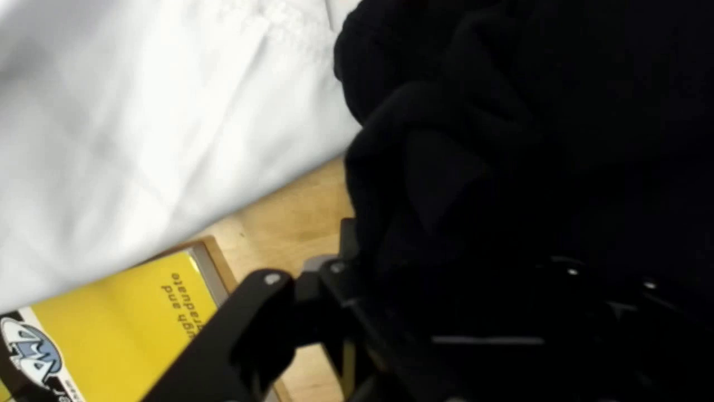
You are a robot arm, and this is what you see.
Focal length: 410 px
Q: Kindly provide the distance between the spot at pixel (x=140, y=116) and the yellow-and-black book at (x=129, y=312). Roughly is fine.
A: 5 in
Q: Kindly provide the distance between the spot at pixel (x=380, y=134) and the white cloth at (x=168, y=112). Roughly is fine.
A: 5 in
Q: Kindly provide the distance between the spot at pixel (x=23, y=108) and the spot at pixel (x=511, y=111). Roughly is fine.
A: 8 in
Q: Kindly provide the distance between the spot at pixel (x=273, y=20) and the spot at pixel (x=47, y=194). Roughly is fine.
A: 5 in
